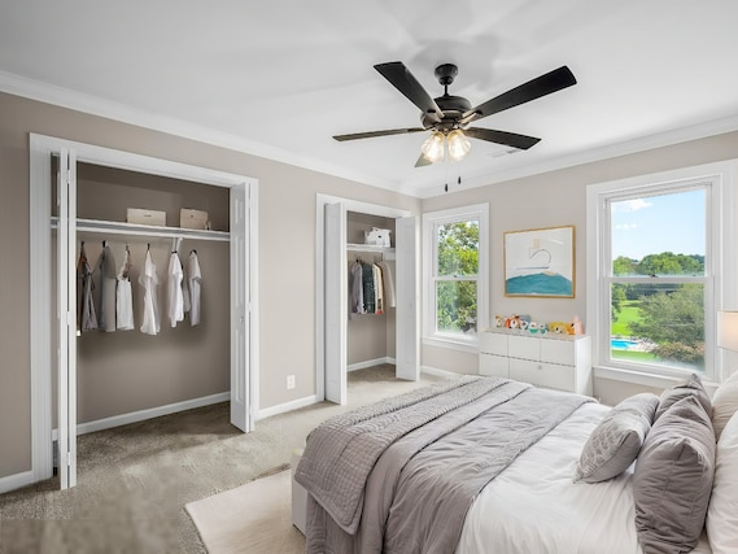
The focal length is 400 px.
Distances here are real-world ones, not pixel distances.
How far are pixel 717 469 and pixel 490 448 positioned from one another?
31.7 inches

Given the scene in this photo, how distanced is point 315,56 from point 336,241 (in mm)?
2064

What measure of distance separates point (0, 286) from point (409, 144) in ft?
10.2

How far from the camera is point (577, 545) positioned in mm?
1237

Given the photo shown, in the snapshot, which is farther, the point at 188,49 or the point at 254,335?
the point at 254,335

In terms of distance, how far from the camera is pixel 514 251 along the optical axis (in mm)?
4337

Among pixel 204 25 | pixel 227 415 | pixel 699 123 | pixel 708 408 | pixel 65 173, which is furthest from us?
pixel 227 415

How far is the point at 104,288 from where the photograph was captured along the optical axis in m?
3.40

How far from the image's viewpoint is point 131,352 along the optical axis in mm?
3728

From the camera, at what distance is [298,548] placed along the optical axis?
79.4 inches

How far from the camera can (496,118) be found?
9.91 ft

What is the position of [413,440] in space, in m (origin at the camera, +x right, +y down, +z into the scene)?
(0.21, 0.75, 1.82)

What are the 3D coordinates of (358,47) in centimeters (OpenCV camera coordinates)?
(-5, -126, 218)

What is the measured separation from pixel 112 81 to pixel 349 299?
3.35 meters

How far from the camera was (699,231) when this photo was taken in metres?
3.18

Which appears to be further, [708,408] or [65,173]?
[65,173]

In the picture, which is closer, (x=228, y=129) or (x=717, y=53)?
(x=717, y=53)

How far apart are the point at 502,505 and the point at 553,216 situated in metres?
3.32

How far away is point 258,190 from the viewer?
375 centimetres

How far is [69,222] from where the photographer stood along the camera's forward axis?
100.0 inches

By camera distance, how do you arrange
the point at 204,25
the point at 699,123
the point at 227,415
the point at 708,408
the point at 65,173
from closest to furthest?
the point at 708,408
the point at 204,25
the point at 65,173
the point at 699,123
the point at 227,415

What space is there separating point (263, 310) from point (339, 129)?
5.83ft

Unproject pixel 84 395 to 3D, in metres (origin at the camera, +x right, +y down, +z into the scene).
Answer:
(-2.40, 1.00, 3.47)
